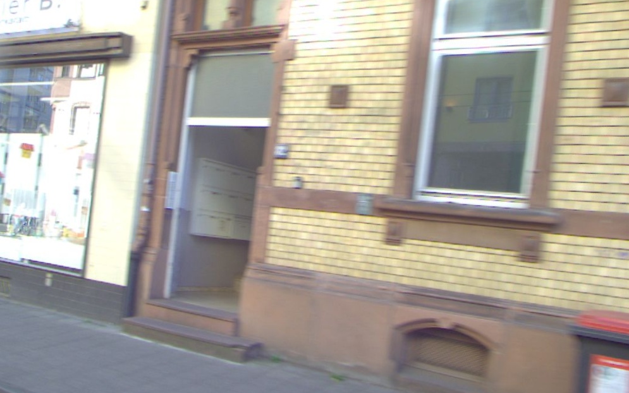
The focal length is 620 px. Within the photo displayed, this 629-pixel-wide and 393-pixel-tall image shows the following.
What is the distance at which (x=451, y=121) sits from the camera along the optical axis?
33.8ft

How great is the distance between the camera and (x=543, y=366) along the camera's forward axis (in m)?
5.36

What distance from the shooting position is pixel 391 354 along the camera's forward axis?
5.93 metres

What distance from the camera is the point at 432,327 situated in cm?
587

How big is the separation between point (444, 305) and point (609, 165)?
1.75 meters

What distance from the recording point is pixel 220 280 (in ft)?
30.4

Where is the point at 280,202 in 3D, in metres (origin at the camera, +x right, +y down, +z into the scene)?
(-0.37, 0.07, 6.72)

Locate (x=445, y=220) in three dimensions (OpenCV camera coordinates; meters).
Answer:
(1.19, 0.22, 5.90)

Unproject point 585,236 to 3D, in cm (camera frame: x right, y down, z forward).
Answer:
(223, 33, 544)

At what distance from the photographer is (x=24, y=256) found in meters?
8.28

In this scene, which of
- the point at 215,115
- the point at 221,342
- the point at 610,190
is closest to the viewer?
the point at 610,190

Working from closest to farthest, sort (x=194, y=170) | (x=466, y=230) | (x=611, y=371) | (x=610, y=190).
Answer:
(x=611, y=371)
(x=610, y=190)
(x=466, y=230)
(x=194, y=170)

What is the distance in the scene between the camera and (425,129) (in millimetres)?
6323

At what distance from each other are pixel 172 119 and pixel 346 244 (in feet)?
9.02

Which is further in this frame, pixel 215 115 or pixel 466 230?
pixel 215 115

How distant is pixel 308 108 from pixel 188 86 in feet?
5.93

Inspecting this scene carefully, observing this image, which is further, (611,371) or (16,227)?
(16,227)

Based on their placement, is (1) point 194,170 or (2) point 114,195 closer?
(2) point 114,195

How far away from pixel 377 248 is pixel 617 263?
6.69 ft

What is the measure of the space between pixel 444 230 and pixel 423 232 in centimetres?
20

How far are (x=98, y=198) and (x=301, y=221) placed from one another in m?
2.81

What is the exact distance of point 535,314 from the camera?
5.49 meters

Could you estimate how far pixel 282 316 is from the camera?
645cm
